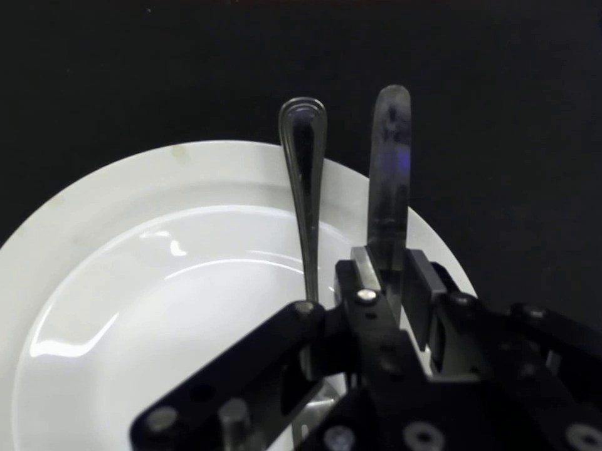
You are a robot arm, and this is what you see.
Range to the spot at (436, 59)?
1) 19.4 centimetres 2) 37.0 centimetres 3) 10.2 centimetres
1
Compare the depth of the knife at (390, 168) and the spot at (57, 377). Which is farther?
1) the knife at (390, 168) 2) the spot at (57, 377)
2
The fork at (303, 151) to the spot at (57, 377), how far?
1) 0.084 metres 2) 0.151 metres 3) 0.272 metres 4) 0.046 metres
2
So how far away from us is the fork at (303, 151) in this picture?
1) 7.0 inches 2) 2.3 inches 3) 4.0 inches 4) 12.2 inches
1
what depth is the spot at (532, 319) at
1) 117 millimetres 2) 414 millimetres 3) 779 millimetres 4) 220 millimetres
1
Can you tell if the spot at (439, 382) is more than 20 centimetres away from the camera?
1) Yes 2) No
2
